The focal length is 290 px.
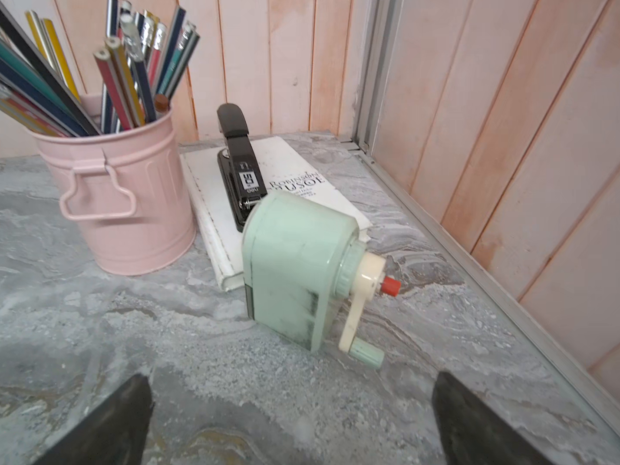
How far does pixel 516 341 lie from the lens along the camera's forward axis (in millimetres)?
224

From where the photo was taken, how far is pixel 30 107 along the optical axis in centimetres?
15.1

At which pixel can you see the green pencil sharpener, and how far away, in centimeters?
[294,268], 16.5 centimeters

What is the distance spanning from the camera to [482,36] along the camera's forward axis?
303 mm

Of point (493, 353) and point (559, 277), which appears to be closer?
point (493, 353)

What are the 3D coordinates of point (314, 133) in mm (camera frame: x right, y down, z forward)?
(7, -159, 494)

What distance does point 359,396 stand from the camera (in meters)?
0.188

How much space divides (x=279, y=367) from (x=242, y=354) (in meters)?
0.028

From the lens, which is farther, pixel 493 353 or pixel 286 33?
pixel 286 33

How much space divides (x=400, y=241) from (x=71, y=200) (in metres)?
0.281

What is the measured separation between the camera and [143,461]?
0.155m

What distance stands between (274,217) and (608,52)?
0.883 ft

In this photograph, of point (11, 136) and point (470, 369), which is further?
point (11, 136)

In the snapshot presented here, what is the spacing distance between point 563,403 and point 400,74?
0.382m

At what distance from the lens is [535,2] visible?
254 millimetres

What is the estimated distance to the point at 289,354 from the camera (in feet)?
0.672

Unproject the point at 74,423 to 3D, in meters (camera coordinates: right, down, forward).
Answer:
(-0.137, 0.104, 0.165)

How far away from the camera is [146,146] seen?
0.629ft
